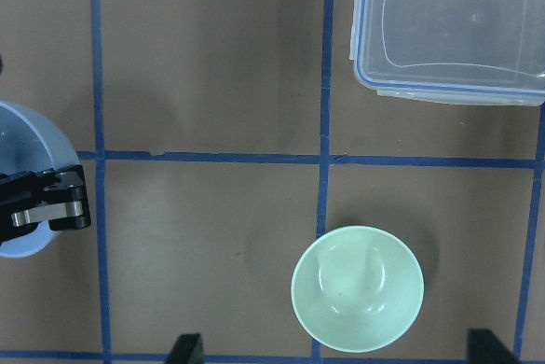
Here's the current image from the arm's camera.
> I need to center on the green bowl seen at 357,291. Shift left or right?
Looks like right.
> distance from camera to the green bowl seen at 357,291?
49.5 cm or so.
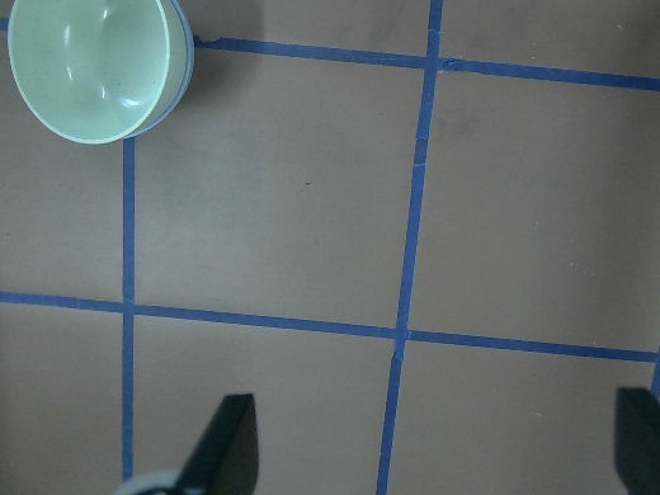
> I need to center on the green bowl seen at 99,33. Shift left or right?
Looks like left.
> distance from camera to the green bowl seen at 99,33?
48.2 cm or so.
